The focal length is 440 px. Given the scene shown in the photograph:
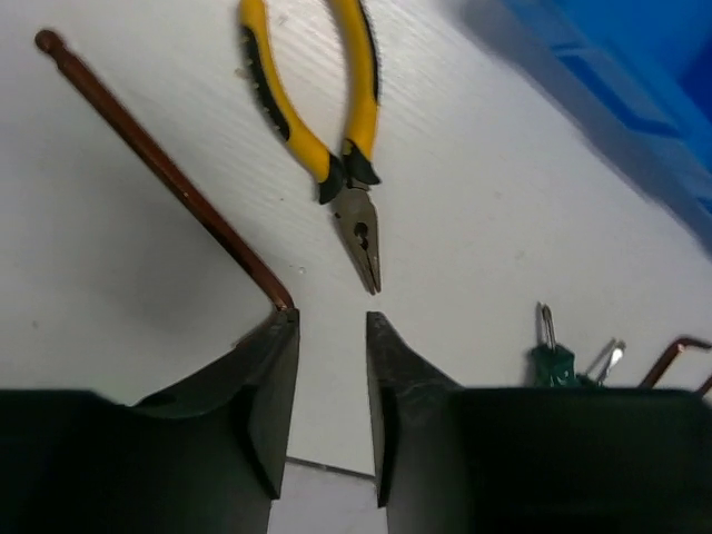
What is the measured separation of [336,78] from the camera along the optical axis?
0.688ft

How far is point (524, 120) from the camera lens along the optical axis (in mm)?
244

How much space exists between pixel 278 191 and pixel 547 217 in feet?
0.563

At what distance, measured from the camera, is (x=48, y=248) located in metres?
0.210

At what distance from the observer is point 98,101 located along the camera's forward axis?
186mm

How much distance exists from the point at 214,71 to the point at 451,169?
0.436 feet

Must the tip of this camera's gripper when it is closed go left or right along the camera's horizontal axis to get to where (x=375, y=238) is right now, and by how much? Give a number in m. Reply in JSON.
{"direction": "right", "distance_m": 0.021}

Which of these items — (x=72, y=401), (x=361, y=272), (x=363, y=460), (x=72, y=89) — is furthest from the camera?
(x=363, y=460)

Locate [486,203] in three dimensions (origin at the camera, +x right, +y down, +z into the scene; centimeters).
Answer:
(8.3, -4.1, 26.2)

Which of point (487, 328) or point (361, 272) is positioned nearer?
point (361, 272)

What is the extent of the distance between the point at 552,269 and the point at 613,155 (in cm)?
8.1

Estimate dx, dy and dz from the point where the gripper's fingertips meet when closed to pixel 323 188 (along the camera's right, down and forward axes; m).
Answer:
(-0.007, -0.059, 0.073)

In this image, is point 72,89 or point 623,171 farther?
point 623,171

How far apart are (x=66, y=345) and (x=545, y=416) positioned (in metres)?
0.263

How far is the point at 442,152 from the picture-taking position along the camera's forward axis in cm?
24.0

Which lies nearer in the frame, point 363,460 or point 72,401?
point 72,401

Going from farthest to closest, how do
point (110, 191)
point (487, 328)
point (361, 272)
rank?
point (487, 328), point (361, 272), point (110, 191)

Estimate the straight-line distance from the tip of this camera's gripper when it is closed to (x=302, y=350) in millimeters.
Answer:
131

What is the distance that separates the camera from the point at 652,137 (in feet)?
0.747

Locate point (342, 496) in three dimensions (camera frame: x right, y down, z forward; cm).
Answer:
(-0.4, 17.8, 34.3)

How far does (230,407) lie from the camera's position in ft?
0.229

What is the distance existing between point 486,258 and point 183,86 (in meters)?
0.198

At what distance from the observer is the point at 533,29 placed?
0.200 meters

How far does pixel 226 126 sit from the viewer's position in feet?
0.678

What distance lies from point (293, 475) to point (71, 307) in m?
0.192

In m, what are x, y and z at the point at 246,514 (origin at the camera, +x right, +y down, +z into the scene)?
(-0.019, 0.045, 0.081)

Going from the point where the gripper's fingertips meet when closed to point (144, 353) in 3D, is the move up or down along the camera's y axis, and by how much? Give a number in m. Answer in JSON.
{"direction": "down", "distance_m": 0.030}
